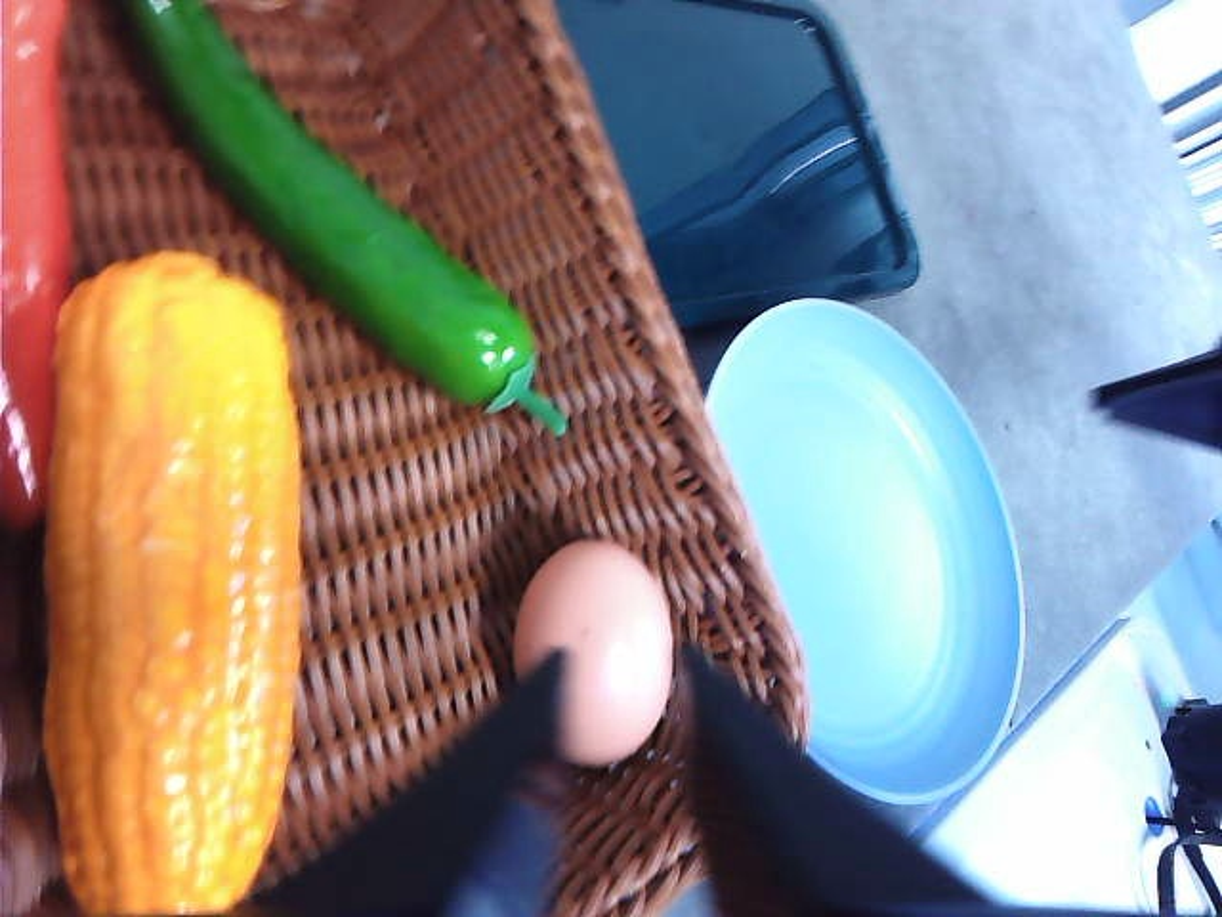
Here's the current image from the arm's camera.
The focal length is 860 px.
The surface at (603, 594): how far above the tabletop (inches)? Its height is 1.8 inches.
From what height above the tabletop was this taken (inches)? The camera is at 9.2 inches.
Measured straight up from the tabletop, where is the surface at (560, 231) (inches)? It's 1.9 inches up.
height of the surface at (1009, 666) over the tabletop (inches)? Its height is 0.9 inches.
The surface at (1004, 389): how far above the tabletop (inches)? It's 0.0 inches up.
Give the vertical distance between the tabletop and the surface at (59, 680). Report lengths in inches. Its height is 1.6 inches.
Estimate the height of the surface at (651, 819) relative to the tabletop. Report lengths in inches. It's 1.9 inches up.
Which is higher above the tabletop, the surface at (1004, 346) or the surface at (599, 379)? The surface at (599, 379) is higher.
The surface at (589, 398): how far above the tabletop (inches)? It's 1.5 inches up.
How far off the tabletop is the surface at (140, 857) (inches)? It's 1.9 inches up.
